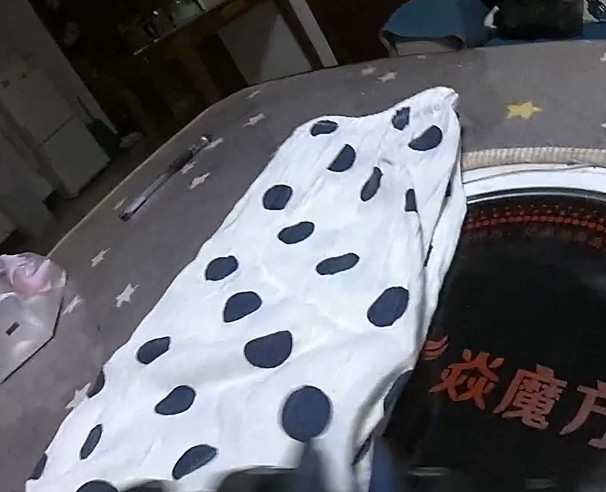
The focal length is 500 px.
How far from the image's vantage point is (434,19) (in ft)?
3.995

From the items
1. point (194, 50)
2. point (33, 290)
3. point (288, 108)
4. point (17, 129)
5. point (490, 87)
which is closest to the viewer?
point (490, 87)

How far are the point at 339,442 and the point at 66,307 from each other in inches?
13.74

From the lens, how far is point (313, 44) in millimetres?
2652

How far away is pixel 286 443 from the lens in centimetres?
16.4

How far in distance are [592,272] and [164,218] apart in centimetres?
36.8

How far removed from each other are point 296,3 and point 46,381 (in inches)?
102.02

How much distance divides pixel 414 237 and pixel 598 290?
0.086 m

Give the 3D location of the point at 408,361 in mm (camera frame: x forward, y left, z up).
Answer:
(173, -38, -41)

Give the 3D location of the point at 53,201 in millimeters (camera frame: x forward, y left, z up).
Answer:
(4369, 2389, 506)

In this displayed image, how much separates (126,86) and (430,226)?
2825 millimetres

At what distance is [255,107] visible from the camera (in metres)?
0.594

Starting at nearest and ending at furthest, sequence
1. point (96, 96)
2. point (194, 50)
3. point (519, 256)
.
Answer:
point (519, 256) → point (194, 50) → point (96, 96)

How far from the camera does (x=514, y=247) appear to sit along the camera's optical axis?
8.40 inches

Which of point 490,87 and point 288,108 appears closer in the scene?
point 490,87

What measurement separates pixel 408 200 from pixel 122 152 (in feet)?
15.383

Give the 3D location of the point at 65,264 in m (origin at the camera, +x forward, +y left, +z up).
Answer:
(0.515, 0.267, -0.013)

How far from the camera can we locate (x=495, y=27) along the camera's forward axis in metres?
1.247

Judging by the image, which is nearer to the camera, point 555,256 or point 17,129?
point 555,256

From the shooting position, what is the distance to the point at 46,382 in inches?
13.05

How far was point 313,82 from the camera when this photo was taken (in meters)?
0.563

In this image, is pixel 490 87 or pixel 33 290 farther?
pixel 33 290

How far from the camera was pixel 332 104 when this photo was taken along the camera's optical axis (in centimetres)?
47.0
